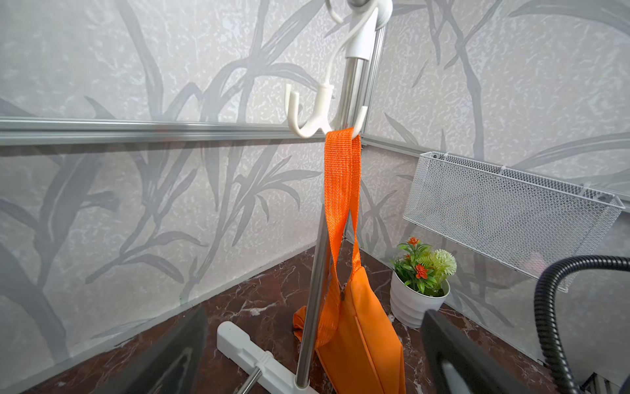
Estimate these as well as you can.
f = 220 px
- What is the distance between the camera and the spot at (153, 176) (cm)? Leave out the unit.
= 42.4
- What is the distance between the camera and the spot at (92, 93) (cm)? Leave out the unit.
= 33.3
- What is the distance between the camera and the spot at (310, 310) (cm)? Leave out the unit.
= 30.5
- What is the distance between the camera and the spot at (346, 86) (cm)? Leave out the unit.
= 21.1
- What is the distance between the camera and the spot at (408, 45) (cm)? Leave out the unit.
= 66.4
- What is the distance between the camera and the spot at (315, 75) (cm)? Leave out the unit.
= 61.5
